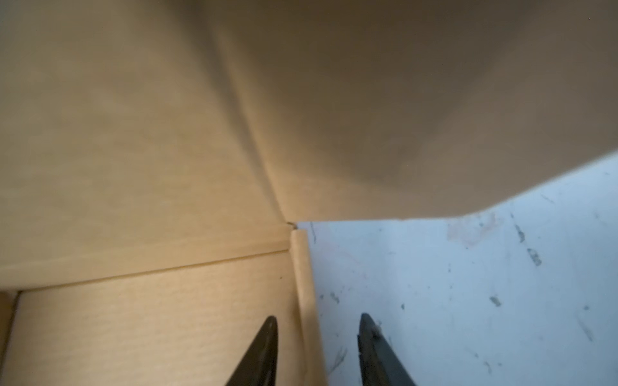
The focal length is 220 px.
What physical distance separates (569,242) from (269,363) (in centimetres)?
16.6

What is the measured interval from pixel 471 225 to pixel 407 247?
0.039 meters

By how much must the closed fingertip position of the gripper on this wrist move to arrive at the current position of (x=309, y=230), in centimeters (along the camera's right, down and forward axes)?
(-0.2, -3.4, 3.1)

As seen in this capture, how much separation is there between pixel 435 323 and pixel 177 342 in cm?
13.3

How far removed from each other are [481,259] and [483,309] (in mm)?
24

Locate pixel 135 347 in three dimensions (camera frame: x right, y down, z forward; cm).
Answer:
(-9.2, 7.1, 11.2)

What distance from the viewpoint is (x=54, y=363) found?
0.112 meters

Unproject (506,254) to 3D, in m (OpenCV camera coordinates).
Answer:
(0.106, 0.028, 0.118)

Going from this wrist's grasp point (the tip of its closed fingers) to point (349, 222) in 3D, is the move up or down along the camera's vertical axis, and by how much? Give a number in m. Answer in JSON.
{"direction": "up", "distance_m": 0.038}

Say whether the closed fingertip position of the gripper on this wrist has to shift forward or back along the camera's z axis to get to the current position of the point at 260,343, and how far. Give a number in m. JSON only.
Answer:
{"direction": "back", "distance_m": 0.019}

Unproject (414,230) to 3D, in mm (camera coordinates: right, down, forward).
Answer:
(58, 16, 124)

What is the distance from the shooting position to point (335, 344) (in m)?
0.109

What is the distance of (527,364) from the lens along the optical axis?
10.4 cm

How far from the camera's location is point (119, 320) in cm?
11.6

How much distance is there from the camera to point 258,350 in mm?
73

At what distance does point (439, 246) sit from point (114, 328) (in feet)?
0.592

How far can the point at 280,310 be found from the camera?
115mm

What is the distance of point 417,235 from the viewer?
123 mm

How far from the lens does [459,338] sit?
4.26 inches

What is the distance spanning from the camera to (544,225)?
0.122 metres

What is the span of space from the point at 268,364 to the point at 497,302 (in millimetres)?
117

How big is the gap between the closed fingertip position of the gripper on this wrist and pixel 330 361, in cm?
2.8
